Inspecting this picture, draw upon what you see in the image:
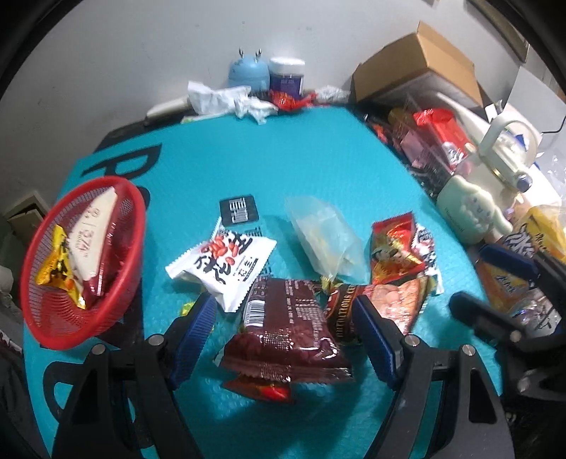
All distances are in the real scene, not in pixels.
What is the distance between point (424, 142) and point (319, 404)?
1.288 ft

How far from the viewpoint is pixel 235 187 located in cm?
24.4

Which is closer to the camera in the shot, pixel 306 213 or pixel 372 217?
pixel 306 213

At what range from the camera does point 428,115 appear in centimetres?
28.5

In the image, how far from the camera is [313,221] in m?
0.177

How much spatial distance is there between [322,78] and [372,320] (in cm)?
52.9

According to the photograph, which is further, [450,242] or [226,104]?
[226,104]

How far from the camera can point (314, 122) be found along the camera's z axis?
0.342 meters

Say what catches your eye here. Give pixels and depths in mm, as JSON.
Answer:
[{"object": "teal mat", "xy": [318, 159], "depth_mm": 281}]

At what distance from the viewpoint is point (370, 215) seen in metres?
0.231

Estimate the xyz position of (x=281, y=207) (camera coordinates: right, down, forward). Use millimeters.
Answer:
(-1, -34, 231)

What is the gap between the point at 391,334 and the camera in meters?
0.075

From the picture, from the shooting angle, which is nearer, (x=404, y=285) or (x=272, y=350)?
(x=272, y=350)

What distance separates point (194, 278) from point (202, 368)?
73mm

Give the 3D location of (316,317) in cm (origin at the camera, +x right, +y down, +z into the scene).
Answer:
(2.0, 4.5, 11.6)

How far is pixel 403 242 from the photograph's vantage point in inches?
6.91

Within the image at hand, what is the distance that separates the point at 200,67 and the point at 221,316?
0.474 m

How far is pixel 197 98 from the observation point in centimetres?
32.5
